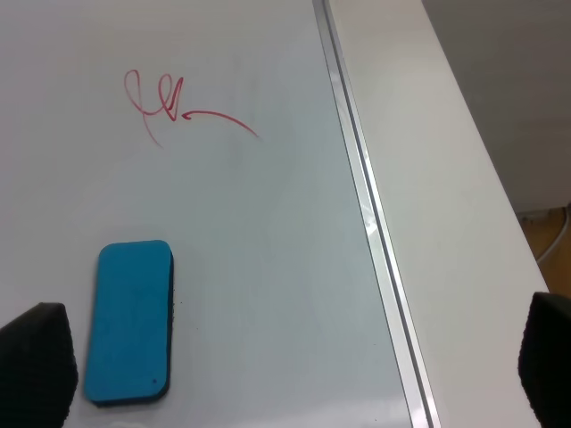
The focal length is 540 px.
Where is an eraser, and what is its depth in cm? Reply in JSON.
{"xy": [128, 321], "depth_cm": 38.8}
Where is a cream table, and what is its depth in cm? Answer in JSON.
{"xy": [445, 224], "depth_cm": 45.4}
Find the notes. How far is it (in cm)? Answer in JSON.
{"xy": [178, 109], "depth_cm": 52.7}
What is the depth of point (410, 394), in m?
0.367
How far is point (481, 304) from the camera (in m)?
0.407
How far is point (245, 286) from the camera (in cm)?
41.7
